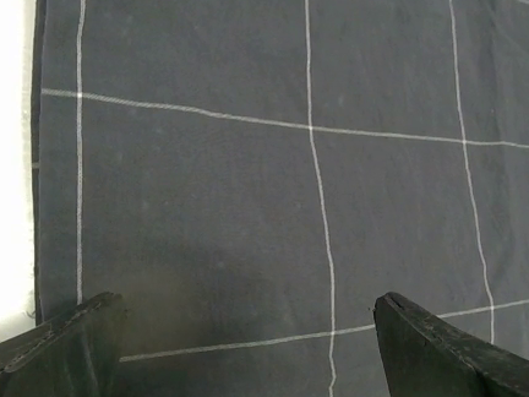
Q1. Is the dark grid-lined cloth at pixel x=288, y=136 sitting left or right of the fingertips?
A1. Right for the dark grid-lined cloth at pixel x=288, y=136.

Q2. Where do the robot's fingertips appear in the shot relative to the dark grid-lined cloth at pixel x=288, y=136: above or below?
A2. In the shot, the robot's fingertips are below the dark grid-lined cloth at pixel x=288, y=136.

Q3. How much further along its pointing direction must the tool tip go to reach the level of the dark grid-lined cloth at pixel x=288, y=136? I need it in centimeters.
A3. Around 7.9 cm to go.

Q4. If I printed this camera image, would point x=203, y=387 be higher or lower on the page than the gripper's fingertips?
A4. In the camera image, point x=203, y=387 appears lower than the gripper's fingertips.

